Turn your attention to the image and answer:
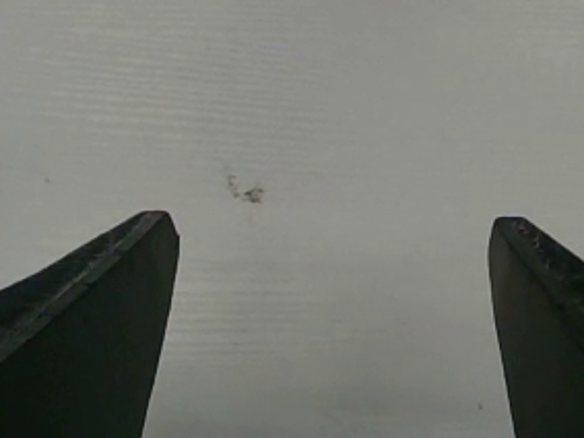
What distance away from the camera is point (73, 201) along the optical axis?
1.125 feet

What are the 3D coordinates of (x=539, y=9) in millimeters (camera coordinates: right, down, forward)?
(106, -89, 330)

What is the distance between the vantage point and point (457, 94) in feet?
1.11

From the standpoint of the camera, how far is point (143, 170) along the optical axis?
1.118 ft

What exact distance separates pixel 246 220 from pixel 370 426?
0.11m

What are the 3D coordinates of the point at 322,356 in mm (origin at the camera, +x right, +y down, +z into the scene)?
(14, 60, 364)

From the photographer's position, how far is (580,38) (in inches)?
13.14

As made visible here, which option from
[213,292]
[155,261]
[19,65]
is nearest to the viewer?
[155,261]

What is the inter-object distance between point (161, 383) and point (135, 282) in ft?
0.80

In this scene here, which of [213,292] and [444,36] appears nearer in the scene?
[444,36]

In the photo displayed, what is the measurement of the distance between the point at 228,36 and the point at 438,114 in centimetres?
9.4

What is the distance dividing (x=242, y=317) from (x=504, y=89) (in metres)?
0.15

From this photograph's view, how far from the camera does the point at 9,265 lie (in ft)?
1.14

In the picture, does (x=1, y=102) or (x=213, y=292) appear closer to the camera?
(x=1, y=102)

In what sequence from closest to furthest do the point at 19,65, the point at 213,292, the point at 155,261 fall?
the point at 155,261 < the point at 19,65 < the point at 213,292

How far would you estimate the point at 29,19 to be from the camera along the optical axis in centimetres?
32.5

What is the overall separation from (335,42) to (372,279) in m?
0.10

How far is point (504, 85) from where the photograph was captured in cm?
33.8

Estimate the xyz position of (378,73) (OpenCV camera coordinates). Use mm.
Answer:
(37, -61, 335)

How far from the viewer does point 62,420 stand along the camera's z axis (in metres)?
0.10

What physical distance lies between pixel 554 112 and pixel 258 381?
0.573 feet

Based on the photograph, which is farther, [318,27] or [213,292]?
[213,292]

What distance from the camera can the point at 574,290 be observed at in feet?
0.33
